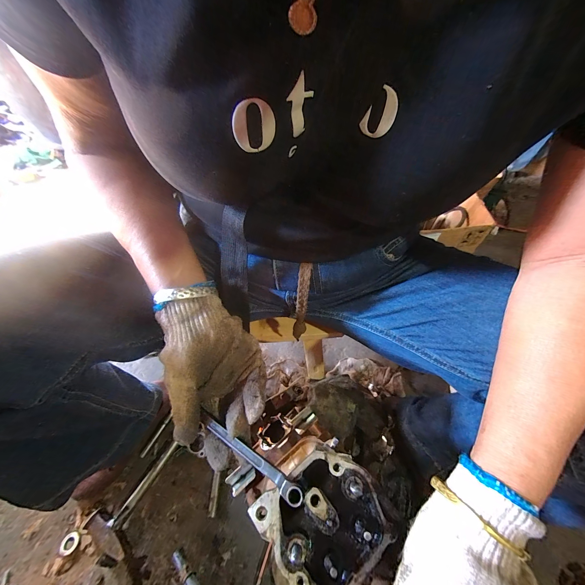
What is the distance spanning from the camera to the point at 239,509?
47.5 cm

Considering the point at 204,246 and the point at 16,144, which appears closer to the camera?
the point at 204,246

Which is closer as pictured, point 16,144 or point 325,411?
point 325,411

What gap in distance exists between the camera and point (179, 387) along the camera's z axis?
25.2 centimetres

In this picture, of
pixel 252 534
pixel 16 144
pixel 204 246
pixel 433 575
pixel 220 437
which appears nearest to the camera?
pixel 433 575

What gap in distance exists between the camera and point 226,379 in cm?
28.0

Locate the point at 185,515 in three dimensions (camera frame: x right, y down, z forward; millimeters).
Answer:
(-198, 415, 467)

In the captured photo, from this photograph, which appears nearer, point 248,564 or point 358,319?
point 358,319

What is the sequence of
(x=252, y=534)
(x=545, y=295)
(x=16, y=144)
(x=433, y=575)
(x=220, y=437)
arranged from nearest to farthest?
(x=433, y=575)
(x=545, y=295)
(x=220, y=437)
(x=252, y=534)
(x=16, y=144)

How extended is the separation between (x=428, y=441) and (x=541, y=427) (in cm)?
29.9

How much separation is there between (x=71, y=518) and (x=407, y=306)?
0.69 m

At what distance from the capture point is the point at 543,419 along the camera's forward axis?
16.3 centimetres

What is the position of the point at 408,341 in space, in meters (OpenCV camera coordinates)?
(0.136, 0.058, 0.295)

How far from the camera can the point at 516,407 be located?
0.18 meters

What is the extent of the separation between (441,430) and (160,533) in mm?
521

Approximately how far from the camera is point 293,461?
25.8 centimetres

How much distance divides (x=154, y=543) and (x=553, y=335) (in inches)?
25.84

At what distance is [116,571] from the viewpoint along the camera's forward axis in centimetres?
42.2

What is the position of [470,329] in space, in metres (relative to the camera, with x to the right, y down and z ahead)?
(0.184, 0.038, 0.259)

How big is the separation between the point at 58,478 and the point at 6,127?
1571 millimetres

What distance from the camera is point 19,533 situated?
44.3cm

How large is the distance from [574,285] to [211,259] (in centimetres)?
33.0

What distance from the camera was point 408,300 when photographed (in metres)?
0.30
